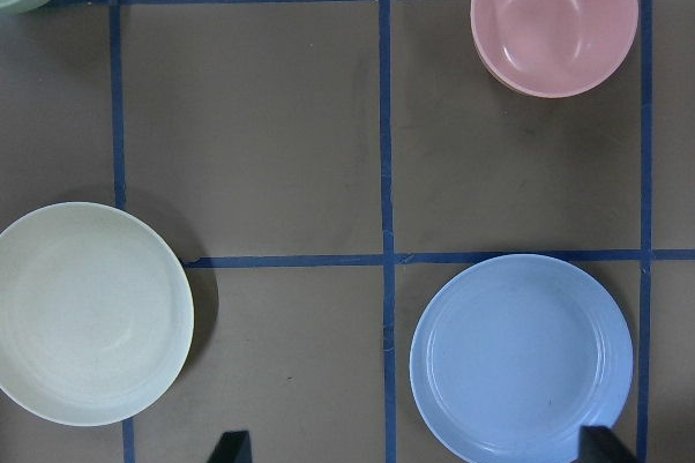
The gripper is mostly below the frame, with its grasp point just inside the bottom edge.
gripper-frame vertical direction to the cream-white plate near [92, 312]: down
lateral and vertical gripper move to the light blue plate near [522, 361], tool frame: right by 0.127 meters, down by 0.080 meters
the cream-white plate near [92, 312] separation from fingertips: 0.429 meters
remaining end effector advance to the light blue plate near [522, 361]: 0.332 meters
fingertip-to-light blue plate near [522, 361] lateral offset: right by 0.127 meters
